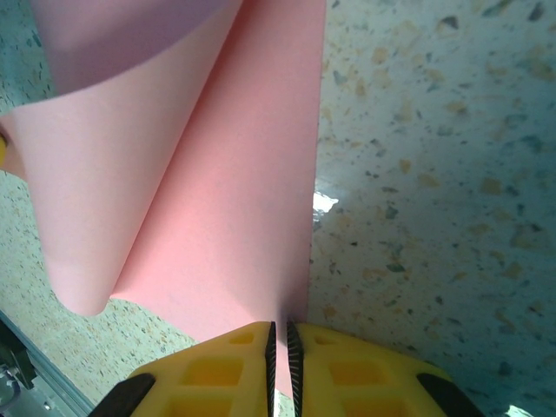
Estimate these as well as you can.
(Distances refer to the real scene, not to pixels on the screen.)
- point (210, 18) distance from point (356, 363): 74 mm
- distance from point (126, 134) to point (287, 164): 36 mm
- point (237, 74) → point (142, 358) length: 147 mm
- estimated depth of point (210, 18): 64 mm
- point (126, 134) distance from viewpoint: 73 mm
- point (287, 164) depth: 73 mm
- sensor-to-point (142, 358) distance: 163 mm
- camera depth of point (237, 74): 71 mm
